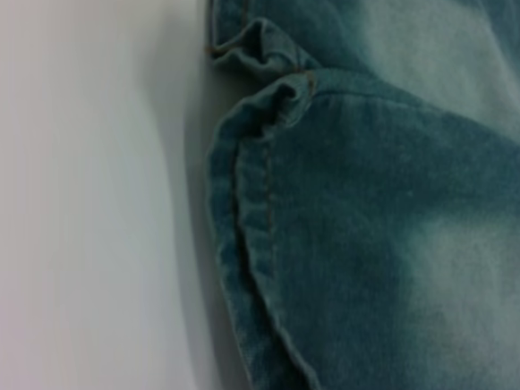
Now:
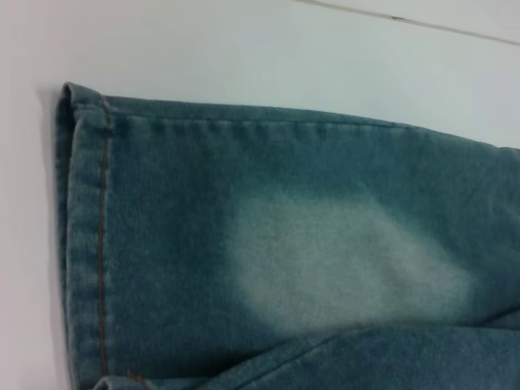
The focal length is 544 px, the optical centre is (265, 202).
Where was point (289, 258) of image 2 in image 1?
[408, 35]
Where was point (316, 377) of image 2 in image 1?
[428, 127]
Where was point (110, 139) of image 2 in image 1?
out of view
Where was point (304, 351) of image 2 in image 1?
[418, 105]
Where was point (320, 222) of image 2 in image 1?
[441, 18]
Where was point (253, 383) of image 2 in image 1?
[379, 99]
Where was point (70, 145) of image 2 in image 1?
out of view
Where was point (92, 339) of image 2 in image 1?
[236, 5]
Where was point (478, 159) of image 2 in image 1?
out of view
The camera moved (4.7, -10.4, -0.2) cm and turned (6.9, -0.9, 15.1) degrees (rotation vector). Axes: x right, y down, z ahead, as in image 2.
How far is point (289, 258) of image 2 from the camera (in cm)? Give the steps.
In image 1: (408, 35)
Lens distortion: small
With the camera's turn undone = (408, 35) rotated by (-6.9, 0.9, -15.1) degrees = (374, 72)
Disparity in y = 72 - 258 = -186 px
Pixels from centre = 72 - 202 = -130 px
Depth = (focal length · move down - pixels from centre · move ahead) / disparity = (544 · (-10.4) - (-130) · (-0.2)) / (-186) = (-5657.6 - 26) / (-186) = -5683.6 / (-186) = 30.6 cm
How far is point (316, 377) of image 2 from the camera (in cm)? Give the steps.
In image 1: (428, 127)
Lens distortion: small
With the camera's turn undone = (428, 127) rotated by (-6.9, 0.9, -15.1) degrees = (418, 152)
Disparity in y = 152 - 377 = -225 px
Pixels from centre = 152 - 202 = -50 px
Depth = (focal length · move down - pixels from centre · move ahead) / disparity = (544 · (-10.4) - (-50) · (-0.2)) / (-225) = (-5657.6 - 10) / (-225) = -5667.6 / (-225) = 25.2 cm
